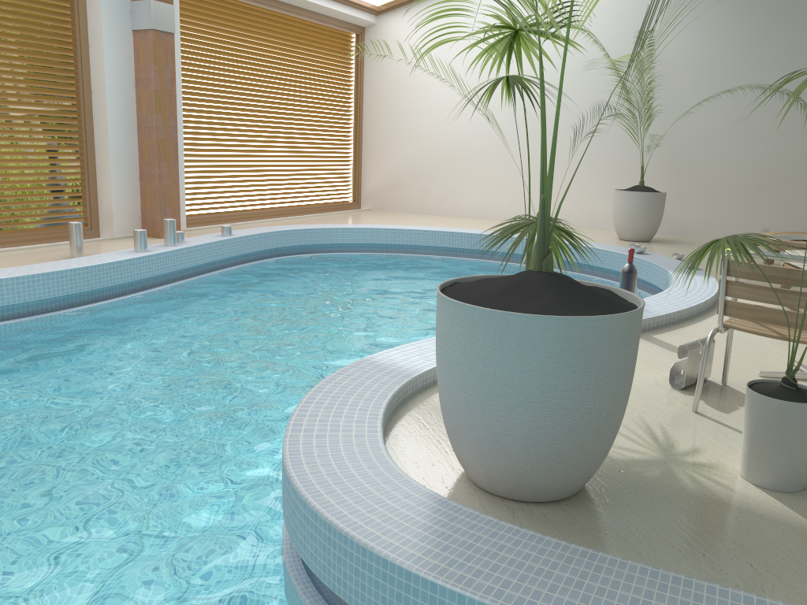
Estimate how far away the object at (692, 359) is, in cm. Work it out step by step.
Opposite edges: (714, 339), (673, 387)
Actual size ≈ 31.2 cm
Size in the image = √((714 - 673)² + (387 - 339)²) = 63 px
Focal length ≈ 700 px
Distance from the camera = focal length × actual size / size in the image = 700 × 31.2 / 63 = 346.7 cm
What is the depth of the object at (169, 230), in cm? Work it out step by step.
Opposite edges: (169, 218), (170, 246)
Actual size ≈ 26.5 cm
Size in the image = √((170 - 169)² + (246 - 218)²) = 28 px
Distance from the camera = focal length × actual size / size in the image = 700 × 26.5 / 28 = 662.5 cm
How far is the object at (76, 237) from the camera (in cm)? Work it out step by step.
Opposite edges: (75, 221), (76, 257)
Actual size ≈ 32.8 cm
Size in the image = √((76 - 75)² + (257 - 221)²) = 36 px
Distance from the camera = focal length × actual size / size in the image = 700 × 32.8 / 36 = 637.8 cm
